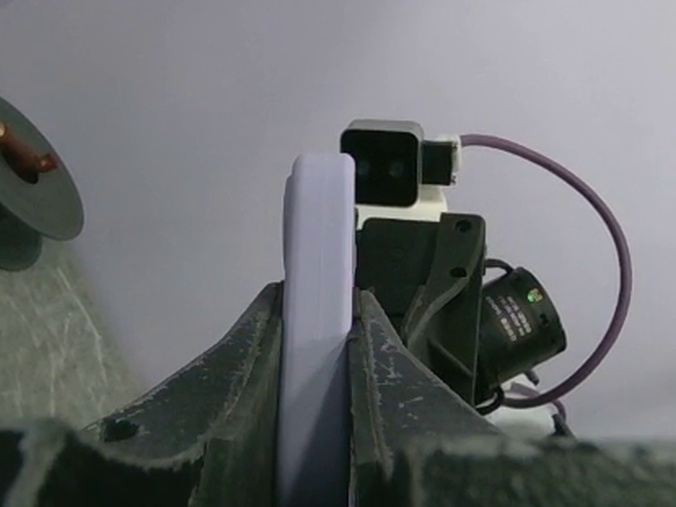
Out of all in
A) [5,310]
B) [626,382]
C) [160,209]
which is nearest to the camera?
[5,310]

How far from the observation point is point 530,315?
0.39 m

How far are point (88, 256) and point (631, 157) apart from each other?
726mm

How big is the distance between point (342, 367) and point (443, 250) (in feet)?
0.70

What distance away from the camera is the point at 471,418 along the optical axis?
8.1cm

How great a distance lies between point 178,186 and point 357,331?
0.86 metres

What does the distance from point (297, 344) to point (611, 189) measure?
0.86m

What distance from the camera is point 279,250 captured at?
92.2 centimetres

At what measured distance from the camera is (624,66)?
34.96 inches

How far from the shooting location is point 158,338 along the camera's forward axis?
94.0cm

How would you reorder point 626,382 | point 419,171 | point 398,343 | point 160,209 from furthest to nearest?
point 160,209, point 626,382, point 419,171, point 398,343

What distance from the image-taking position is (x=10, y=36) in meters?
0.98

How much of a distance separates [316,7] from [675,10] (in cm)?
46.7

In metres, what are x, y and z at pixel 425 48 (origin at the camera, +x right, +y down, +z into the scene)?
(0.115, -0.269, 0.908)

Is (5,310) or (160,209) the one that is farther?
(160,209)

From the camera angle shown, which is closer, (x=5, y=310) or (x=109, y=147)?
(x=5, y=310)

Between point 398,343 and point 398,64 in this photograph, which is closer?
point 398,343

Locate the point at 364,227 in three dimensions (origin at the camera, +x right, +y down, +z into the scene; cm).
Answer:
(1.3, -1.3, 34.9)

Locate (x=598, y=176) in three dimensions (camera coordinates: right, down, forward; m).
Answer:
(0.334, -0.098, 0.890)

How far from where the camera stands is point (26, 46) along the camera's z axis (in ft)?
3.21

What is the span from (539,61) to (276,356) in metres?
0.87

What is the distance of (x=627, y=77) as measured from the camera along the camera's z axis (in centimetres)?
88.8

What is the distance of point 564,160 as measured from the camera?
0.89 meters
